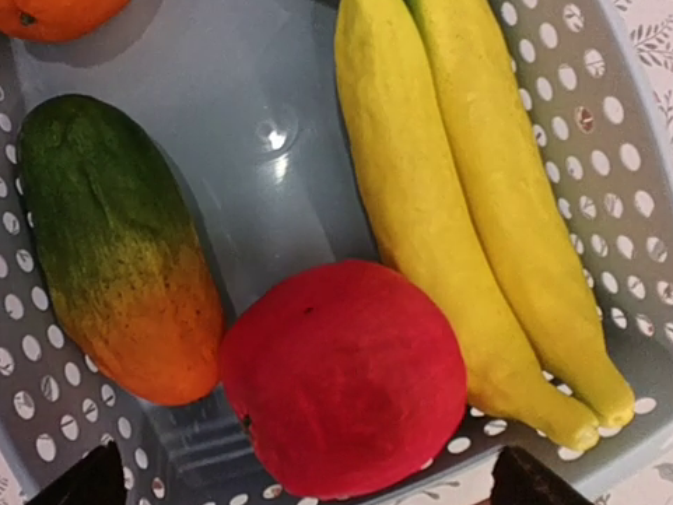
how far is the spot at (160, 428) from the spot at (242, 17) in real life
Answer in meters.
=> I get 0.18m.
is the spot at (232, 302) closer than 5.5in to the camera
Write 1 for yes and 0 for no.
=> 0
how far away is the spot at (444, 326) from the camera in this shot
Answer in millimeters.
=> About 136mm from the camera.
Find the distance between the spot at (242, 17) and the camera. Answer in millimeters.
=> About 179mm.
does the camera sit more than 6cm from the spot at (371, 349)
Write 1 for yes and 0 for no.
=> 1
